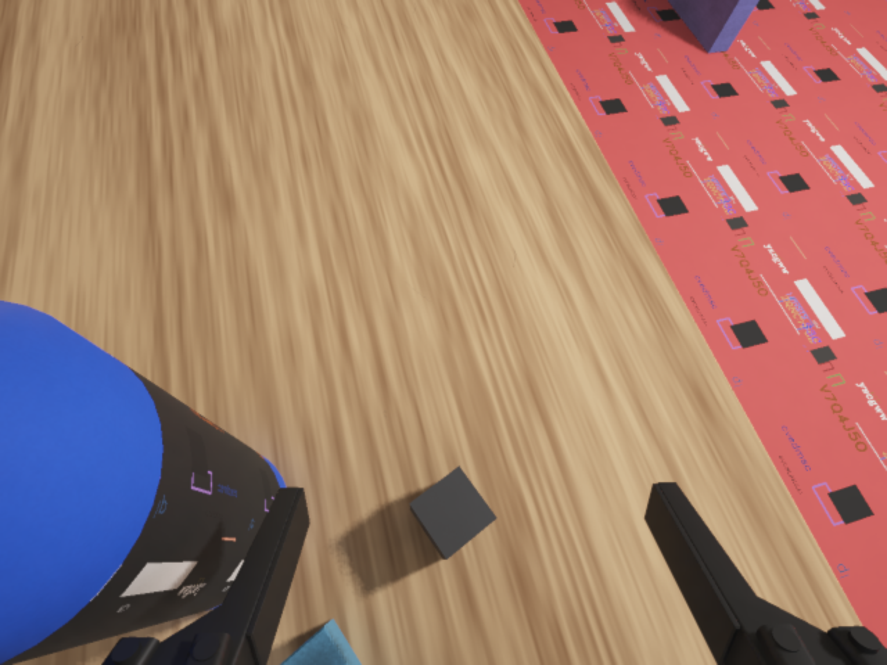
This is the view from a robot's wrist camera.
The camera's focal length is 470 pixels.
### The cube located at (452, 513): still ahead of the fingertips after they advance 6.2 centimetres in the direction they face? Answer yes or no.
No

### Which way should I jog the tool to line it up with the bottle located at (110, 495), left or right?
left

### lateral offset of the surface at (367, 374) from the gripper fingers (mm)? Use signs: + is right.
-48

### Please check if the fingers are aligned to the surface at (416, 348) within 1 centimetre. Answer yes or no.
No

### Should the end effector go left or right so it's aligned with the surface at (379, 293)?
left

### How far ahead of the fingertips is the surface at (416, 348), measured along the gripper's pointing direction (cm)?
12.6

